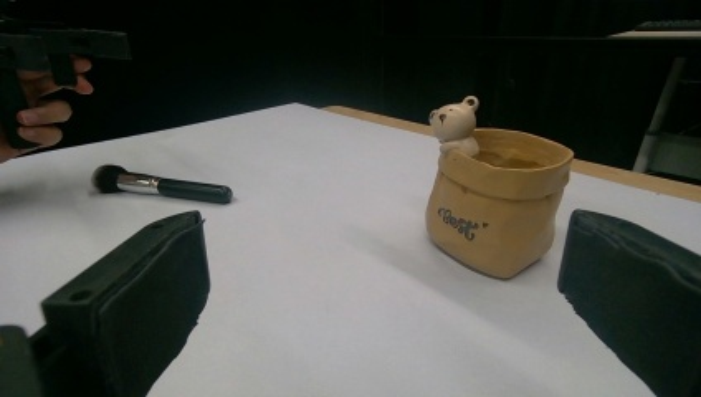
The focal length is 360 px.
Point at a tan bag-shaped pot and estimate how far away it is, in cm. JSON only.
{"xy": [495, 199], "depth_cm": 20.8}
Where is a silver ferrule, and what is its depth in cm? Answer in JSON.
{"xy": [133, 182], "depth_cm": 36.3}
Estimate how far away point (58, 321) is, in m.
0.053
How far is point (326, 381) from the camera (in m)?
0.170
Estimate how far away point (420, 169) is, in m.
0.403
